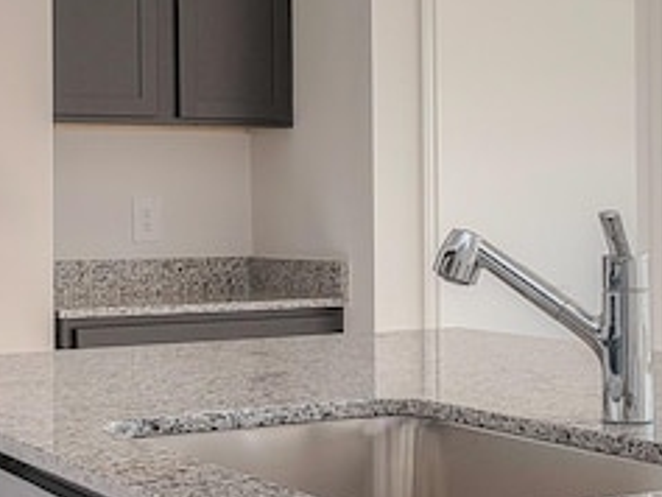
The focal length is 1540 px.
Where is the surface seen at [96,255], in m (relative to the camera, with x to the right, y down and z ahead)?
(-0.64, 0.02, 4.37)

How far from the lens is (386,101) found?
3980 mm

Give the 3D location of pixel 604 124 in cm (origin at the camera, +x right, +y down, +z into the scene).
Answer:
(95, -43, 526)

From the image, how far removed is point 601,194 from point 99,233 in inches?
69.7

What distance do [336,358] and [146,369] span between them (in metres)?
0.29

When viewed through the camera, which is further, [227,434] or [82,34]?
[82,34]

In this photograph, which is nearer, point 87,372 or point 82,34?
point 87,372

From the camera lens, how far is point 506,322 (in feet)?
15.9

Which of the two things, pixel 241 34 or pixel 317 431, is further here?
pixel 241 34

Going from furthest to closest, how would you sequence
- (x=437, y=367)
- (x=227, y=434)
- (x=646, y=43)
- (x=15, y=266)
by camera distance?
(x=646, y=43)
(x=15, y=266)
(x=437, y=367)
(x=227, y=434)

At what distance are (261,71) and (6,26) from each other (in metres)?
0.81

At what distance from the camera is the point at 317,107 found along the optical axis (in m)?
4.22

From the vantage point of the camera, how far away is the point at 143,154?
175 inches

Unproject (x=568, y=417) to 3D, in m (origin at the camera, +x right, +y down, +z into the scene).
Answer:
(0.27, 0.20, 1.76)

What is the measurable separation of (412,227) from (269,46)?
68cm

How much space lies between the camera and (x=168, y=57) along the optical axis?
4.16m

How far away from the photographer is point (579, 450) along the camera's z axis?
1.68m

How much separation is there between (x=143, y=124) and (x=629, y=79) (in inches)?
76.8

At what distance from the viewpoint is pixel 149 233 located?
4445 millimetres

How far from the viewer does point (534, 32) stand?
16.9 feet

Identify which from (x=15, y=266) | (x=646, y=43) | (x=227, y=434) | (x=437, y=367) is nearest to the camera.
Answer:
(x=227, y=434)

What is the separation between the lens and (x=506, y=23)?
16.7 feet

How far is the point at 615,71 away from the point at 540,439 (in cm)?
373
